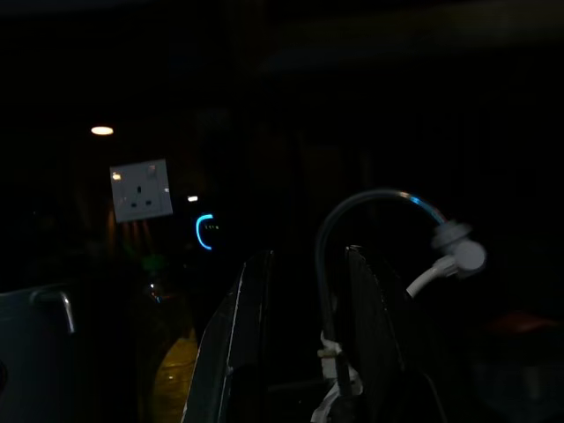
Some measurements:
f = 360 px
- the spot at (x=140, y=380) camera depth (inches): 16.9
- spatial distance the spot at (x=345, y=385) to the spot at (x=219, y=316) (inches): 14.4
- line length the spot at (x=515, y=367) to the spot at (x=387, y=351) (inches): 17.9
